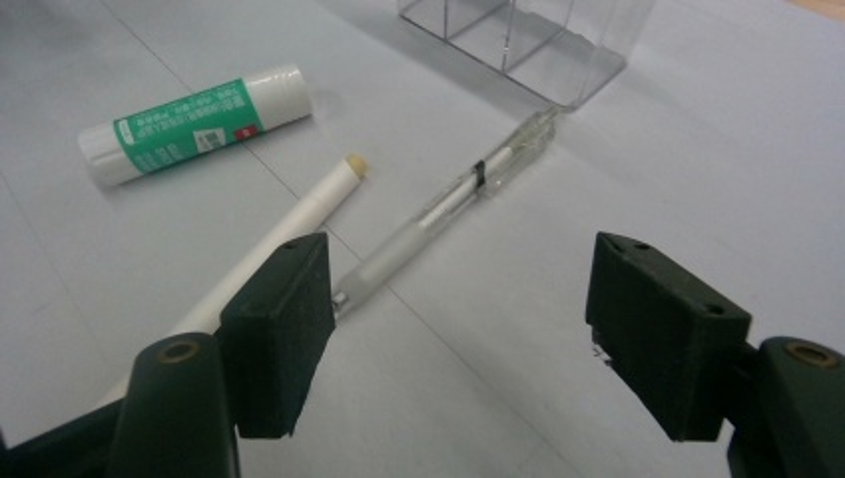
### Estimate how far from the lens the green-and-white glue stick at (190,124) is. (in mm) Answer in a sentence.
Along the camera's viewing axis, the green-and-white glue stick at (190,124) is 185 mm out.

